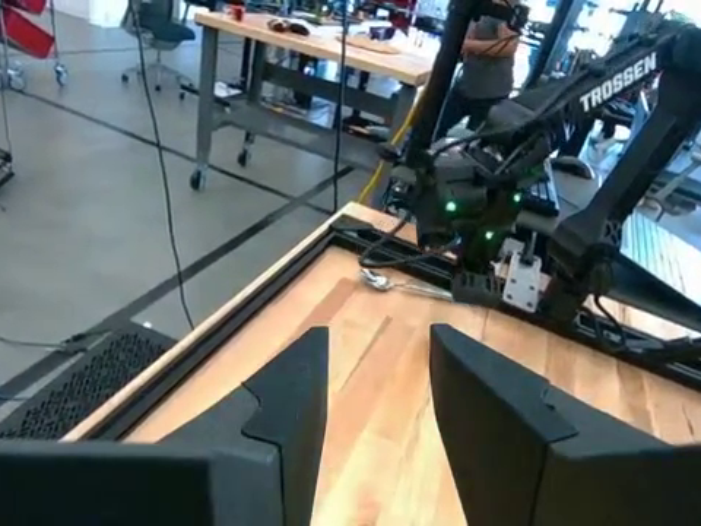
I'd like the distance from the camera to the point at (307, 162). 388.6 centimetres
Give me the range from the camera to the point at (571, 288). 69.5 centimetres
How far do you reckon the point at (365, 447) is from the point at (307, 162)? 358.0 centimetres
I need the actual distance from the point at (536, 70) to the point at (3, 187), not the on-screen one. 287.5 centimetres
